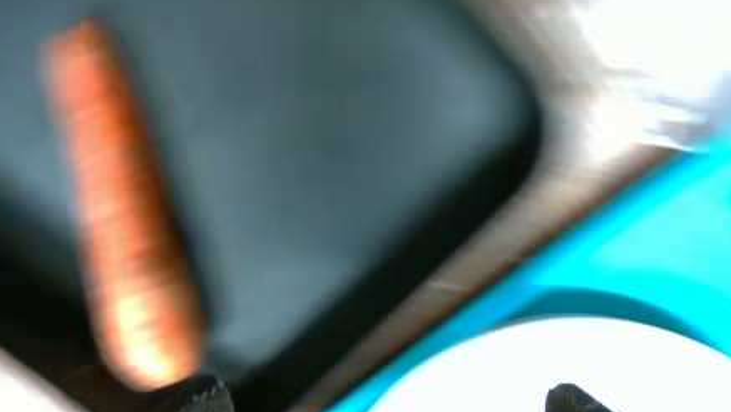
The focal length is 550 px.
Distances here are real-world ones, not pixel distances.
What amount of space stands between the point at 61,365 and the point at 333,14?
15.7cm

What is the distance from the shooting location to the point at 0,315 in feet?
0.66

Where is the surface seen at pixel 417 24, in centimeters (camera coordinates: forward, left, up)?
(18.2, -1.8, 6.1)

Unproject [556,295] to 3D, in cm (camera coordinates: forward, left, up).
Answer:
(20.5, -7.3, -3.4)

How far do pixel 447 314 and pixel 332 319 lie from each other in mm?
45

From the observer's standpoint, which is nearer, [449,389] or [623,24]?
[623,24]

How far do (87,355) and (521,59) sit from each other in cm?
18.9

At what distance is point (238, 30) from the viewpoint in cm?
18.6

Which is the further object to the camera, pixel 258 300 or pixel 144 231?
pixel 258 300

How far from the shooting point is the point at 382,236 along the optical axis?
20.5cm

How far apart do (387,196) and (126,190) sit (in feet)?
0.30

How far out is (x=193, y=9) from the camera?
185mm

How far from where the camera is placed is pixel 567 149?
191 millimetres

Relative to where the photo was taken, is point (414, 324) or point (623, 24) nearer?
point (623, 24)

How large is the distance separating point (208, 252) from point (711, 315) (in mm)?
197

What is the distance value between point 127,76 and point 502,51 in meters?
0.13

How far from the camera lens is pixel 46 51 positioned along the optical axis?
0.626 feet

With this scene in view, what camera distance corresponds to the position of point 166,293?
0.638ft

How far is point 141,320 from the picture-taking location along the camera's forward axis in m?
0.19

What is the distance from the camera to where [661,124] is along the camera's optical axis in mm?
183

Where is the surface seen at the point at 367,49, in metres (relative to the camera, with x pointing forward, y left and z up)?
(0.185, -0.001, 0.053)
